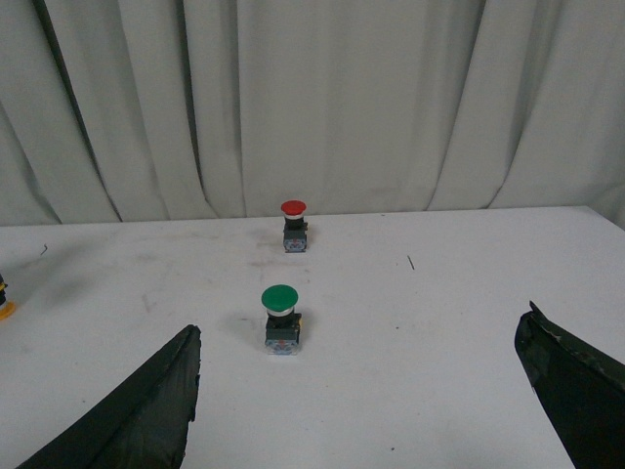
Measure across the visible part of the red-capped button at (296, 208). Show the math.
True span ~ 3.6 cm
Edge pixels: (281, 208), (306, 208)
Span in the image = 306 - 281 = 25 px
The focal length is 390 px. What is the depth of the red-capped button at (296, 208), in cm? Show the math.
Distance from the camera = focal length * true span / span in the image = 390 * 3.6 / 25 = 56.2 cm
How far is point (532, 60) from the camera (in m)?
0.571
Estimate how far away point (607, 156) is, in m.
0.661
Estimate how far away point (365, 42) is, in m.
0.536
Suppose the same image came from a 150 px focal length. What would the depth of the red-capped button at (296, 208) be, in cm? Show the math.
Distance from the camera = focal length * true span / span in the image = 150 * 3.6 / 25 = 21.6 cm
